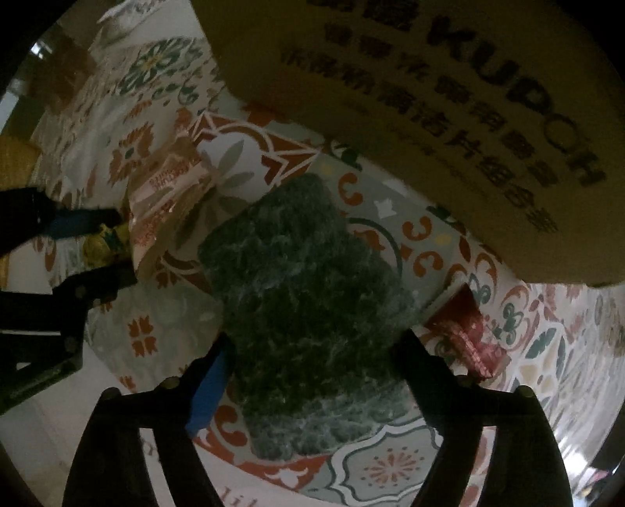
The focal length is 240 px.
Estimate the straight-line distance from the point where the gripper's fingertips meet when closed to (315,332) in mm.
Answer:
40

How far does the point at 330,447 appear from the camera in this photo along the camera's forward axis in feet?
0.293

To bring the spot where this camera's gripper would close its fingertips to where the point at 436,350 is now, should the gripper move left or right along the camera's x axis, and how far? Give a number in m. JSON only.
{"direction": "right", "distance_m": 0.065}

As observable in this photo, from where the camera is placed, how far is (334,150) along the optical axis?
0.123 m

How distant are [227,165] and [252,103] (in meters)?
0.049

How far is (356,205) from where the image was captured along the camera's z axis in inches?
4.76

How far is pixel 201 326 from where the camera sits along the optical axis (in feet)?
0.389

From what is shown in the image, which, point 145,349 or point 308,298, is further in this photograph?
point 145,349

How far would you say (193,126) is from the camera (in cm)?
12.6

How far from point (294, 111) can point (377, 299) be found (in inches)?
4.15

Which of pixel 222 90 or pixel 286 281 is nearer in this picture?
pixel 286 281

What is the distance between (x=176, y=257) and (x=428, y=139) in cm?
13.8

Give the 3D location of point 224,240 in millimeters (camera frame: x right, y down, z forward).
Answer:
(-36, -11, 90)

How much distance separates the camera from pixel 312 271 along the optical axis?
9.0 centimetres

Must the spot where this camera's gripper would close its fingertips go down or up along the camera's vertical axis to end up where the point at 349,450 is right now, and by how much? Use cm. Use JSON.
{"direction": "down", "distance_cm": 7.2}

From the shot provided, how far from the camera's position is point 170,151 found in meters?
0.099

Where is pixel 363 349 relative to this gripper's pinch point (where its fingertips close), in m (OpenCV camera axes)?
(0.018, -0.004, -0.039)

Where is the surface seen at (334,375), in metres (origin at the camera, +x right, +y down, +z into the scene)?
(0.007, 0.043, 0.090)

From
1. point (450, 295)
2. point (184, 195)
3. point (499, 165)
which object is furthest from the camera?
point (450, 295)

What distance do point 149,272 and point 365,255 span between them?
99 millimetres

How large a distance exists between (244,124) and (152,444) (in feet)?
0.779

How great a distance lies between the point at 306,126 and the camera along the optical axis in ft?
0.397

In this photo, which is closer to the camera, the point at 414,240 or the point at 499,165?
the point at 499,165

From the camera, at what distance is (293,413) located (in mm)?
90

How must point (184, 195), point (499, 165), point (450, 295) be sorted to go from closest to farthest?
point (499, 165) < point (184, 195) < point (450, 295)

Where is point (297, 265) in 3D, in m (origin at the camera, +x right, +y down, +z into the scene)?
(-0.007, -0.001, 0.089)

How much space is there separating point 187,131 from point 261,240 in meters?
0.106
